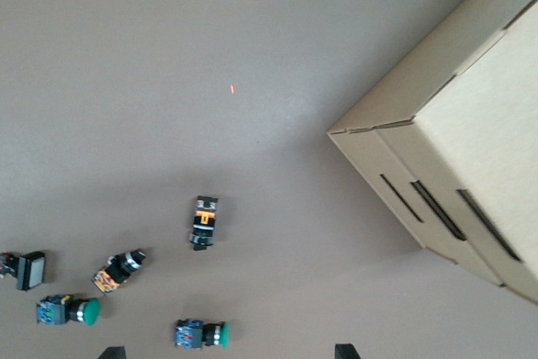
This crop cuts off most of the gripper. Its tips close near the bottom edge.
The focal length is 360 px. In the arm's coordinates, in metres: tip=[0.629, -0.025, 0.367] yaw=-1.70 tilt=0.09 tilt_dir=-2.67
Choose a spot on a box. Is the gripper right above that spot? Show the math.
Box: pixel (445, 138)
Going straight down, the gripper lands at: (232, 215)
Offset right in the picture ~ 0.166 m
Offset up in the picture ~ 0.100 m
Picture right, in the arm's axes = (cos(yaw), sin(yaw)) = (cos(-1.70), sin(-1.70)) = (-0.129, -0.992)
Picture up, in the arm's axes = (-sin(yaw), cos(yaw)) = (0.992, -0.129)
Move = offset right * picture right + offset up * picture up = 0.166 * (-0.129, -0.992) + 0.100 * (0.992, -0.129) = (0.078, -0.178) m
Goal = tip + move = (0.629, -0.025) + (0.078, -0.178) = (0.707, -0.203) m
Length of the move = sqrt(0.078**2 + (-0.178)**2) = 0.194 m
Lined up (within 0.02 m)? 0.194 >= 0.02, so no
